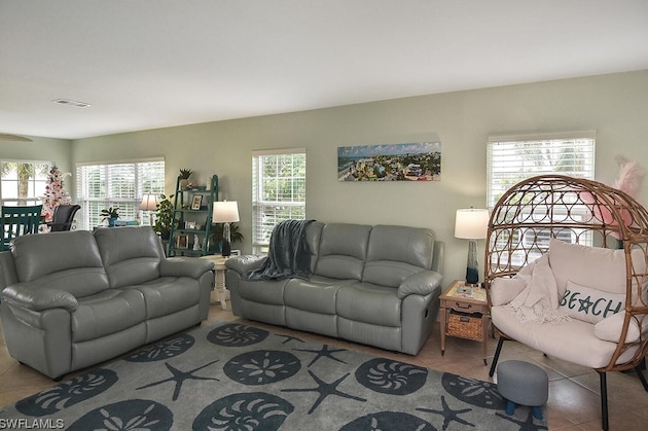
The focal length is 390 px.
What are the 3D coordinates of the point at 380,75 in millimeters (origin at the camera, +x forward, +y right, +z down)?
(3550, 514, -1282)

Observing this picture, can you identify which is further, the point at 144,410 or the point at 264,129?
the point at 264,129

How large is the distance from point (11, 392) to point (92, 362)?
1.63 feet

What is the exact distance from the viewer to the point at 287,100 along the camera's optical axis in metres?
4.48

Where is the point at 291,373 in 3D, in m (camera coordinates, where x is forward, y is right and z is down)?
(3.01, -0.25, 1.23)

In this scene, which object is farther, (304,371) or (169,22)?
(304,371)

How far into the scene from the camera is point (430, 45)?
9.26 ft

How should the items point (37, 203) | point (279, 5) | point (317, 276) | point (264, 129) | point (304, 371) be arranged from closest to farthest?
point (279, 5) → point (304, 371) → point (317, 276) → point (264, 129) → point (37, 203)

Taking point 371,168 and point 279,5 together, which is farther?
point 371,168

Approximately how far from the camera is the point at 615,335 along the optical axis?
7.72 ft

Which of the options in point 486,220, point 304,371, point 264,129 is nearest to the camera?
point 304,371

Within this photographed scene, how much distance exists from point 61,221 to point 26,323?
3.42 m

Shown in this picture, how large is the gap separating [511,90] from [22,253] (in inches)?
185

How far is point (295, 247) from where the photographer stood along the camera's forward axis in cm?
435

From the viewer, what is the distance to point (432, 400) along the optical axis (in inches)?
103

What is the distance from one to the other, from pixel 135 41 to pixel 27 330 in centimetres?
229

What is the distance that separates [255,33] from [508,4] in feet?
5.17

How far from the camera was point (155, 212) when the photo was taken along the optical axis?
21.9ft

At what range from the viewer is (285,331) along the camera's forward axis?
156 inches

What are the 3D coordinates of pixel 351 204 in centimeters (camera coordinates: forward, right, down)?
(476, 33, -14)

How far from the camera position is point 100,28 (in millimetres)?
2552

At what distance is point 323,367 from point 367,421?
78cm

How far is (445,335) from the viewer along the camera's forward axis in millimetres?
3619
